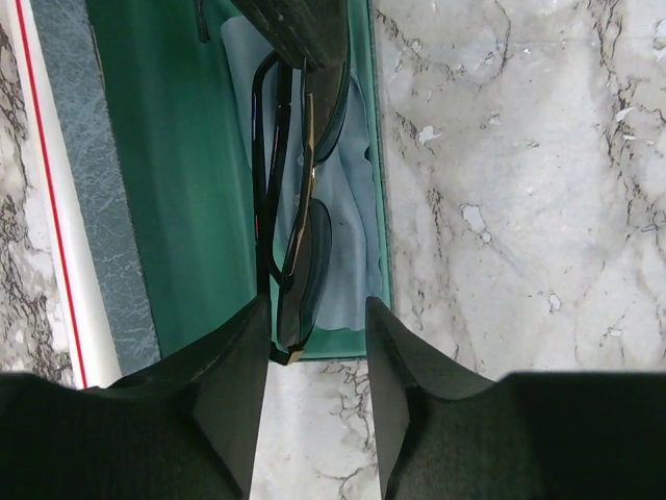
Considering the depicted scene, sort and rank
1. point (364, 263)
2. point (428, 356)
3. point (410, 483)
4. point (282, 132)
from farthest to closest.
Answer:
point (364, 263)
point (282, 132)
point (428, 356)
point (410, 483)

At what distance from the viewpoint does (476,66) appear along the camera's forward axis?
0.165 meters

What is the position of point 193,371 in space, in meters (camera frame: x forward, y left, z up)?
(0.081, 0.029, -0.023)

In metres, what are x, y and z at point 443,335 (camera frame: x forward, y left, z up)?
(0.195, -0.051, -0.039)

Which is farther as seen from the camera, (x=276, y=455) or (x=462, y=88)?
(x=276, y=455)

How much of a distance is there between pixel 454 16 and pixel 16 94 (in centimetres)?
20.5

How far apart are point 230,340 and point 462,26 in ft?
0.489

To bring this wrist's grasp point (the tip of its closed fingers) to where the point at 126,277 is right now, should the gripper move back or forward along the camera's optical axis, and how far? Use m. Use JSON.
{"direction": "back", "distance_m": 0.034}

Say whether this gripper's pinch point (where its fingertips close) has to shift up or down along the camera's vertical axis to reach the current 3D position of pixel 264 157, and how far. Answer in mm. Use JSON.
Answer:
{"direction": "up", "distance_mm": 57}

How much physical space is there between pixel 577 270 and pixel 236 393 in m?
0.158

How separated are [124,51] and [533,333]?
0.638ft

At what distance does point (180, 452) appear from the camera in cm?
6.1

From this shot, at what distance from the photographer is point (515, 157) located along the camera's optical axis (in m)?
0.171

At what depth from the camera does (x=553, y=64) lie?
0.527ft

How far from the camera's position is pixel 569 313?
18.4cm

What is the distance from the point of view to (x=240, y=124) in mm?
173

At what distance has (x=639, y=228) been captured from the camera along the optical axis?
0.171 meters

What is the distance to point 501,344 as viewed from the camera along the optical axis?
192mm

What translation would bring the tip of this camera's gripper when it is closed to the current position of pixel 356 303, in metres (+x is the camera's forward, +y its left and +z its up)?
(0.033, -0.016, -0.003)

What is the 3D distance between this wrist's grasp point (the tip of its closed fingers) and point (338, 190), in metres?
0.050

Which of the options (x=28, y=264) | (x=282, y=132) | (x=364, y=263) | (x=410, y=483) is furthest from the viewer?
(x=28, y=264)

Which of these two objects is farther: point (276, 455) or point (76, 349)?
point (276, 455)

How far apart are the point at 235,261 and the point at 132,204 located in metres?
0.073

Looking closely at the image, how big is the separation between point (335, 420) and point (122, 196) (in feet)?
0.520

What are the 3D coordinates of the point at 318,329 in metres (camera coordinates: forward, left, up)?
(0.190, 0.008, -0.035)

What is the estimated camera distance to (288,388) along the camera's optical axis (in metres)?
0.214

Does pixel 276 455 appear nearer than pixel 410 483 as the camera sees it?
No
